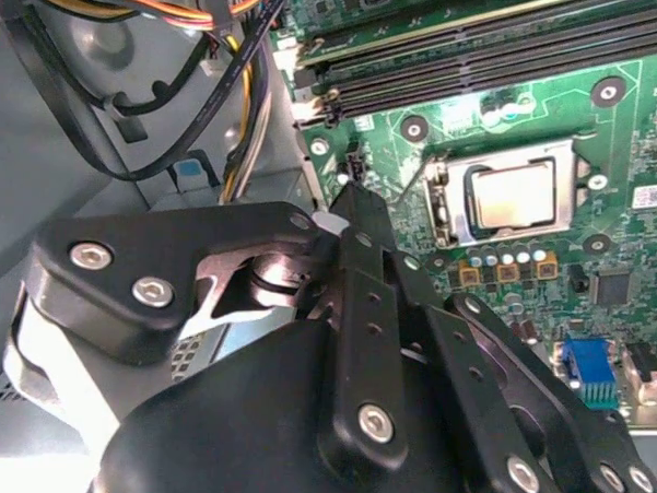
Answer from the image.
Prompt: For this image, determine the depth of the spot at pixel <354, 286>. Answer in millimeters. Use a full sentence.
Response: The z-distance from the camera to the spot at pixel <354, 286> is 94 millimeters.

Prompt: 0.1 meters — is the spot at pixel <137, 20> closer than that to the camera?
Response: No

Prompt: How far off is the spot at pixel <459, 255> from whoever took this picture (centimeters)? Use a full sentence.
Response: From the viewpoint of this photo, the spot at pixel <459, 255> is 22.7 centimeters away.

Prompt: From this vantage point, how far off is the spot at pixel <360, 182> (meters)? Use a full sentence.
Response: The spot at pixel <360, 182> sits 0.206 meters from the camera.

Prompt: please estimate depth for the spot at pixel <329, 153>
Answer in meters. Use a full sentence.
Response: The spot at pixel <329, 153> is at a depth of 0.205 meters.

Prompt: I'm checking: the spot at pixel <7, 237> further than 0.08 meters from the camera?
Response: Yes

